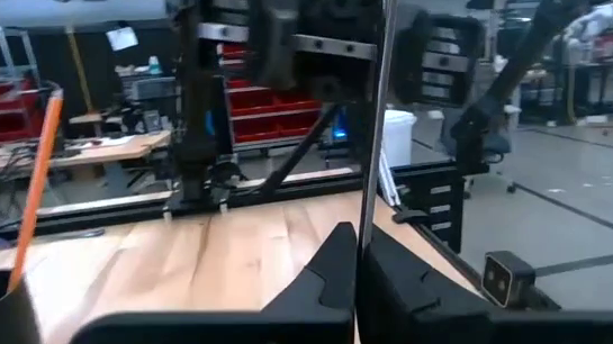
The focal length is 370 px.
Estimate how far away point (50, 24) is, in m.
4.344
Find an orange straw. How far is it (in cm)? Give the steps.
Position in the image: (54, 108)
Edge pixels: (13, 288), (58, 90)
Span in the image = √((58 - 13)² + (288 - 90)²) = 203 px
True span ≈ 14.2 cm
Distance = focal length · true span / span in the image = 370 · 14.2 / 203 = 25.9 cm
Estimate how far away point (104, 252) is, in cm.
59.5
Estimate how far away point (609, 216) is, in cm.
254.4
